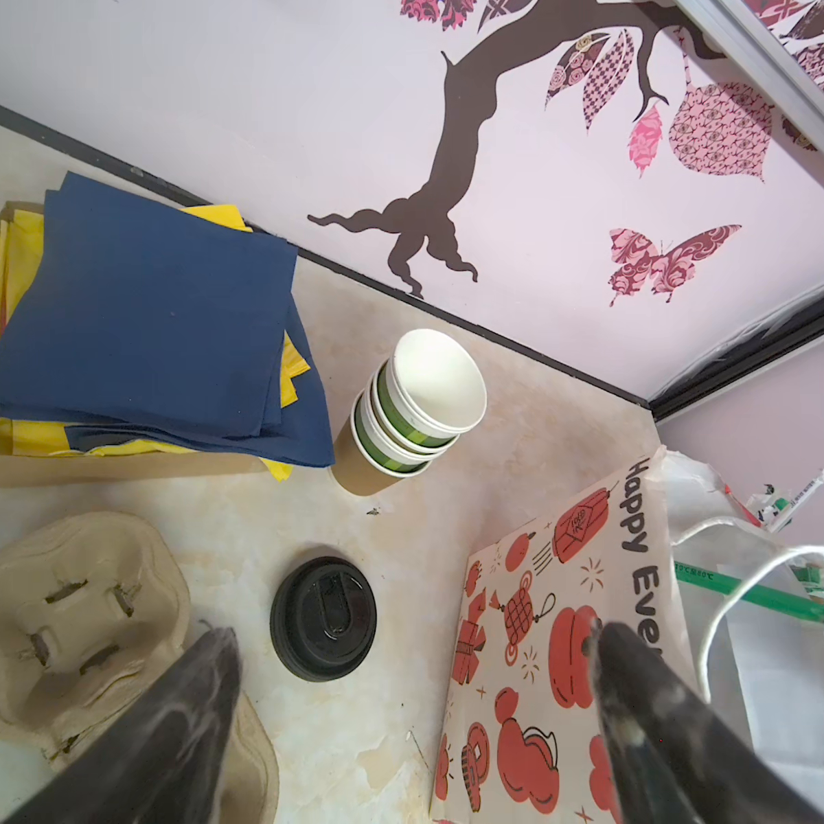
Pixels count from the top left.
How much does the wrist need to advance for the fingertips to be even with the blue cloth at [147, 324], in millimetres?
Answer:
316
Please say if the blue cloth at [147, 324] is on the left or right of the tool.
Answer:
left
How far should the hand move laterally to line up with the round black plastic sip lid at [325, 613], in millimetres? Count right as positive.
Answer:
-68
How far ahead of the fingertips, along the gripper's axis, is the round black plastic sip lid at [325, 613], in millimetres?
Answer:
199
